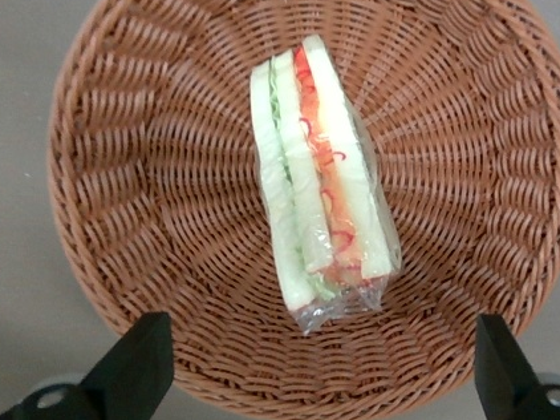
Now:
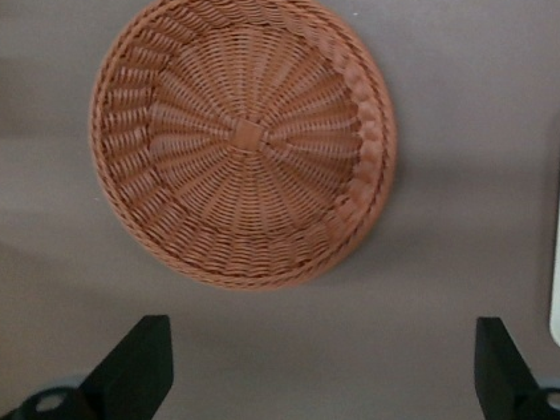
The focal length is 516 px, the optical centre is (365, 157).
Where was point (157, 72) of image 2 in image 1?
[208, 16]
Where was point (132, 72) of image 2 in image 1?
[172, 0]
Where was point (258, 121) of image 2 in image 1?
hidden
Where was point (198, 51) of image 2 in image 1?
[287, 8]
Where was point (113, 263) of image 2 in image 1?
[14, 283]
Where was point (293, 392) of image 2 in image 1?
out of view
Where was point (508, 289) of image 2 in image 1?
out of view
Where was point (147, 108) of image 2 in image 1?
[170, 65]
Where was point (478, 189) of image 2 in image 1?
out of view
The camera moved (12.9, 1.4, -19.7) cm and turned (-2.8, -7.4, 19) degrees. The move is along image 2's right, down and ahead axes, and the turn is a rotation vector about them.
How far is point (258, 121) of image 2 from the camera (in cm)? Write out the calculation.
Match in image 1: hidden, so can't triangulate
Depth ≈ 51.2 cm
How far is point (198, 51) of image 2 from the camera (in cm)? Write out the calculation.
Match in image 1: (287, 8)
Lens distortion: small
Corrected for the turn = (287, 8) rotated by (2.8, 7.4, -19) degrees = (304, 6)
Disparity in x = 304 - 198 = 106 px
Pixels from centre = 304 - 365 = -61 px
Depth = (focal length * move right - pixels from centre * move ahead) / disparity = (516 * 12.9 - (-61) * (-19.7)) / 106 = (6656.4 - 1201.7) / 106 = 5454.7 / 106 = 51.5 cm
